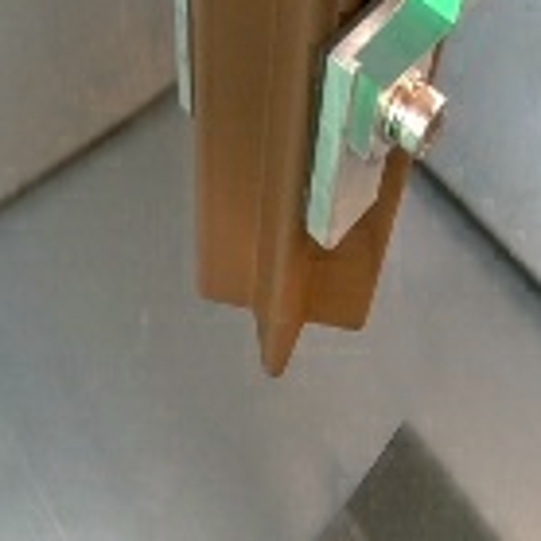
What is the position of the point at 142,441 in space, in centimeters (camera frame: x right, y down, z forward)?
(-6.0, 6.0, 28.3)

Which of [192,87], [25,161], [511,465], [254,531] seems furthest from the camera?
[25,161]

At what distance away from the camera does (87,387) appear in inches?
11.45

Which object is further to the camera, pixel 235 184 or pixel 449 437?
pixel 449 437

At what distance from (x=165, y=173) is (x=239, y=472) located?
0.459 feet

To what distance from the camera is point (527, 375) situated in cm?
32.3

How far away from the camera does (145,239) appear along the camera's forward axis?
0.330m

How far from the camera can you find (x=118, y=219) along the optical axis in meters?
0.334

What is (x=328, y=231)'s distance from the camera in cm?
13.4

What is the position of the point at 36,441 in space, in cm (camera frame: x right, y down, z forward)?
(-10.8, 6.0, 27.6)

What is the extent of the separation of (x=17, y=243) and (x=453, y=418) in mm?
236

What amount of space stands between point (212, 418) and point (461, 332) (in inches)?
5.40

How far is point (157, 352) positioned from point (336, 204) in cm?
19.1

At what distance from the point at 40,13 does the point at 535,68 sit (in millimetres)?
271

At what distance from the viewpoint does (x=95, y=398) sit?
28.9cm

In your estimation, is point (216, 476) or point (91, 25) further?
point (91, 25)

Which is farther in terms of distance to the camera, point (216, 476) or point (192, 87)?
point (216, 476)

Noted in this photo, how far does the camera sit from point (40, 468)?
0.890ft

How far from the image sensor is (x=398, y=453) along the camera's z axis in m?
0.262

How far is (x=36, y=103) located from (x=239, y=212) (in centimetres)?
21.2

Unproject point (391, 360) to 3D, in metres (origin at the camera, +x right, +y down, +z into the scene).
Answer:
(0.061, 0.034, 0.318)

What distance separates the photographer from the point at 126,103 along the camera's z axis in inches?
14.05

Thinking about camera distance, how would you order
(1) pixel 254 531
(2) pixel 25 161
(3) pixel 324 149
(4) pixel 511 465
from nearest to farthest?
(3) pixel 324 149
(1) pixel 254 531
(4) pixel 511 465
(2) pixel 25 161
